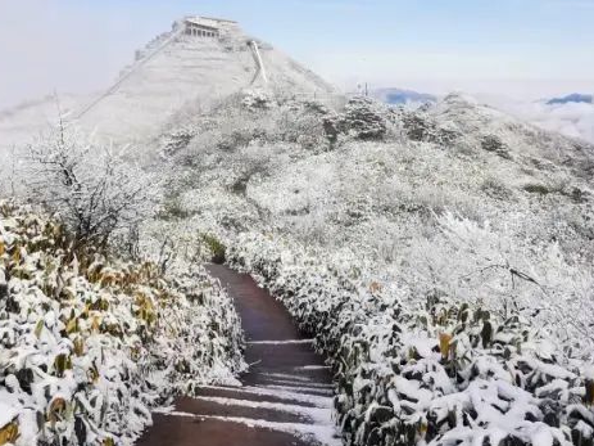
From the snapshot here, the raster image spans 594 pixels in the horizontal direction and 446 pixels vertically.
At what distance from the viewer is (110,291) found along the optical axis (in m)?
7.50

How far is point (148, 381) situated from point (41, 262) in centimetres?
189

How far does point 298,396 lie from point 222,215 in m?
32.8

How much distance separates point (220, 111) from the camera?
222 ft

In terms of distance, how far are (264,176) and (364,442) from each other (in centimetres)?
4588

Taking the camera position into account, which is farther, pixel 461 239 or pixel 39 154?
pixel 461 239

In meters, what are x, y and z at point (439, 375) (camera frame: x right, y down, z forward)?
(0.94, 1.02, 4.09)

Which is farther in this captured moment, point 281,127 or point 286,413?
point 281,127

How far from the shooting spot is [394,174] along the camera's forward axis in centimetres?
4915

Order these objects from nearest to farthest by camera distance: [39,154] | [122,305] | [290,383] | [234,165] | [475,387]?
[475,387]
[122,305]
[290,383]
[39,154]
[234,165]

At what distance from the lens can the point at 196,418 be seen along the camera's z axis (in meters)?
6.51

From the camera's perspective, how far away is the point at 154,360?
24.5 ft

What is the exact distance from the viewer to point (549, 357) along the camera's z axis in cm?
417

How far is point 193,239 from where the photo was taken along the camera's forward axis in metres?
31.3

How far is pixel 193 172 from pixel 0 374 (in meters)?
50.5

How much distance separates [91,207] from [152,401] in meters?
5.75

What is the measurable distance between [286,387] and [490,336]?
17.6 feet

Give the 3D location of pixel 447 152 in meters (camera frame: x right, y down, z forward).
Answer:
(13.52, -6.55, 54.78)

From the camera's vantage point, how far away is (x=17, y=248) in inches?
259

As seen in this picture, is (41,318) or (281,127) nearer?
(41,318)

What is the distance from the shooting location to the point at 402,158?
52.4 m

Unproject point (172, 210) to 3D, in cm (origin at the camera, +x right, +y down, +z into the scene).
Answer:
(-957, -101, 4383)

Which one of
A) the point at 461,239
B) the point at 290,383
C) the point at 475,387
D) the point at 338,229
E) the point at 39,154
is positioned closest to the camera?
the point at 475,387
